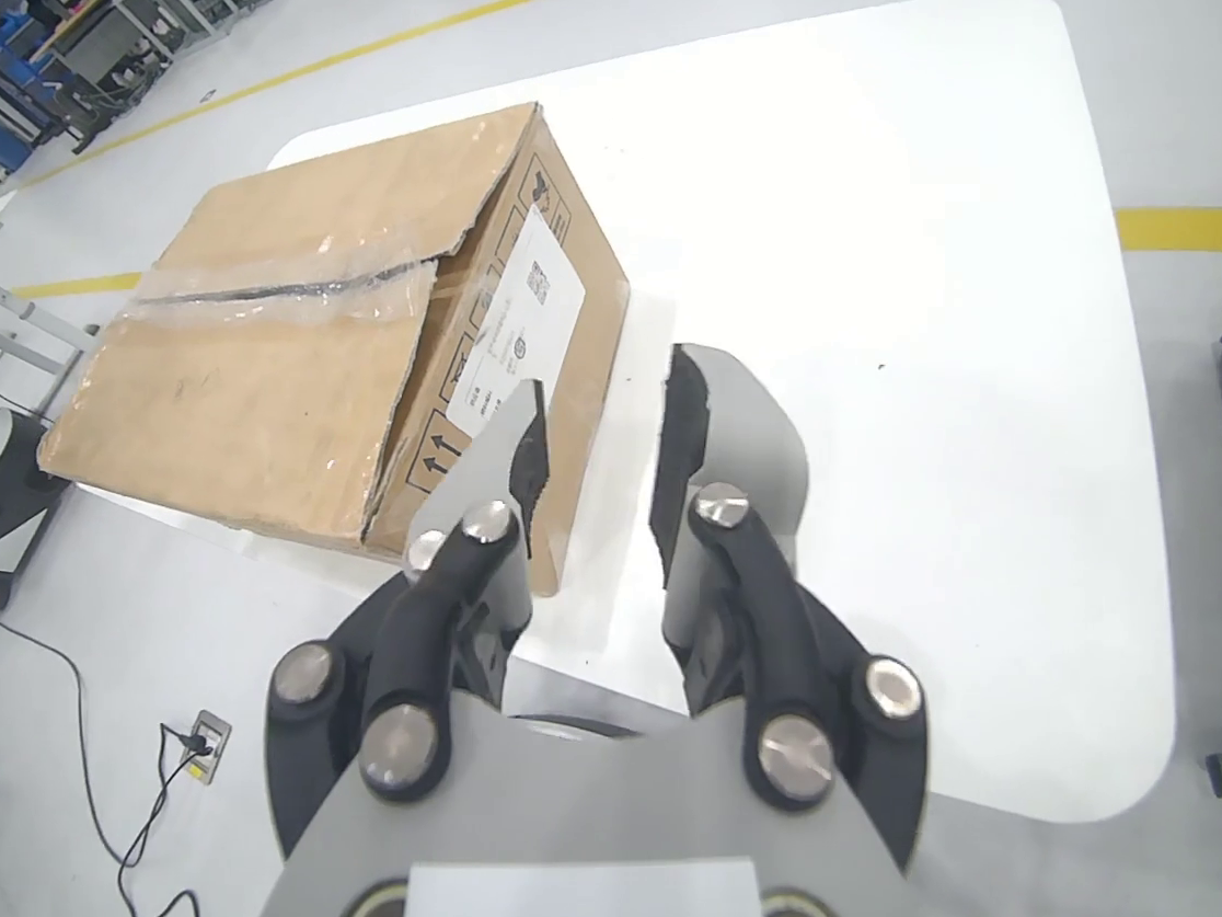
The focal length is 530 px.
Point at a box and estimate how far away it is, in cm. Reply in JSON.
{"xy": [339, 317], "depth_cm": 24.7}
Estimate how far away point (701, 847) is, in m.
0.049
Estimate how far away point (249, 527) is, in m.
0.249
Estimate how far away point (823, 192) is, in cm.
38.6
